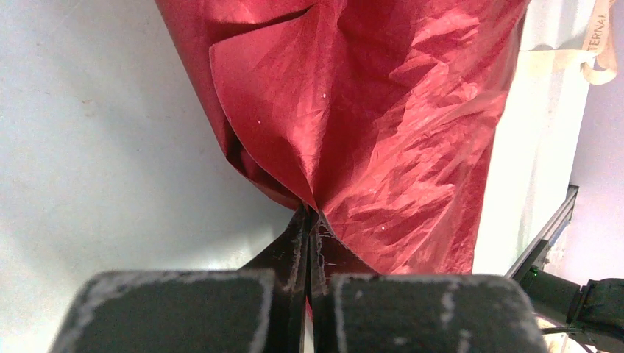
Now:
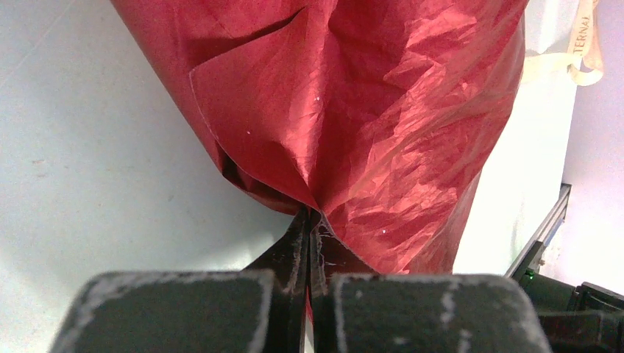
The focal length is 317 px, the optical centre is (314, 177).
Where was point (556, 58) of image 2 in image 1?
[571, 55]
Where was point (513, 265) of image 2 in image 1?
[517, 261]
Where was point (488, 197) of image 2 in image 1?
[498, 189]
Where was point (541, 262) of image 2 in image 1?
[546, 261]
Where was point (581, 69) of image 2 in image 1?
[595, 68]
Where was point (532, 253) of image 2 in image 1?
[537, 251]
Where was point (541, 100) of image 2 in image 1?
[554, 96]
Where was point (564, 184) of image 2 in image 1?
[571, 186]
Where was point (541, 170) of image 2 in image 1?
[550, 168]
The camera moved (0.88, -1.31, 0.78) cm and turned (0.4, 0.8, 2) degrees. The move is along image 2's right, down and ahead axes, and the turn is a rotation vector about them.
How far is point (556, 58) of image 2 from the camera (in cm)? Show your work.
In image 1: (571, 55)
Lens distortion: small
Without the rotation = (571, 55) rotated by (-0.4, -0.8, -2) degrees = (559, 50)
Parallax in y = 50 - 58 = -8 px, too small to triangulate
Depth ≈ 39.2 cm
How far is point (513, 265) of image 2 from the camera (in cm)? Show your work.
In image 1: (517, 261)
Lens distortion: small
Without the rotation = (517, 261) rotated by (-0.4, -0.8, -2) degrees = (514, 256)
Parallax in y = 256 - 265 = -9 px, too small to triangulate
Depth ≈ 45.8 cm
